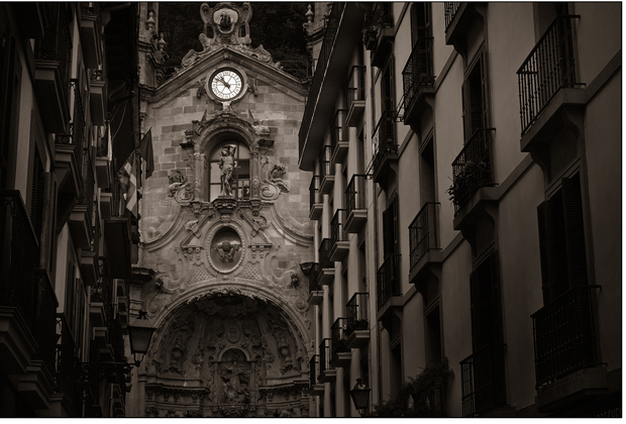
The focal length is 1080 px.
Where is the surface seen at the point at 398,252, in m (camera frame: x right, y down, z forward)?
(1.36, 0.65, 17.22)

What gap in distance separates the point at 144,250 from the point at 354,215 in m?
13.3

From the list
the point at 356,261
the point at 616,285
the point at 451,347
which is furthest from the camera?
the point at 356,261

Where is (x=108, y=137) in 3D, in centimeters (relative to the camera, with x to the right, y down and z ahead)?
(-416, -151, 2192)

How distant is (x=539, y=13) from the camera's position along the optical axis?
1114cm

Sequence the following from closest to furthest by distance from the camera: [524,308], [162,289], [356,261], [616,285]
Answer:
[616,285] → [524,308] → [356,261] → [162,289]

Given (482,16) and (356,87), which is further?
(356,87)

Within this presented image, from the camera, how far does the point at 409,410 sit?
44.4 ft

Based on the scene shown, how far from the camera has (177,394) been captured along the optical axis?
32093mm

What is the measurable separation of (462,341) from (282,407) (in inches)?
754

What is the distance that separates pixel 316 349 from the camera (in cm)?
3105

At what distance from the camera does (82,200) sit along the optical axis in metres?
16.7

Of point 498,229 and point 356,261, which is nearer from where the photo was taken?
point 498,229

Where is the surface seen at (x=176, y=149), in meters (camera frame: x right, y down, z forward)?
(-4.23, -1.92, 33.30)

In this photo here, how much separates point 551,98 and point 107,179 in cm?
1209

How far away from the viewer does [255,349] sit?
108 feet

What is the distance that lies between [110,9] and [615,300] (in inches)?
498

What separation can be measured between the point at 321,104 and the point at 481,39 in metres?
12.8

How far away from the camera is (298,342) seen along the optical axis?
104 ft

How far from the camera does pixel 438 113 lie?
49.2ft

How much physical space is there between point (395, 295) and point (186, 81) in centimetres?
1847

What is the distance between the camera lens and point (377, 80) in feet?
66.3

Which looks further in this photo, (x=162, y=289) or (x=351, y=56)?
(x=162, y=289)
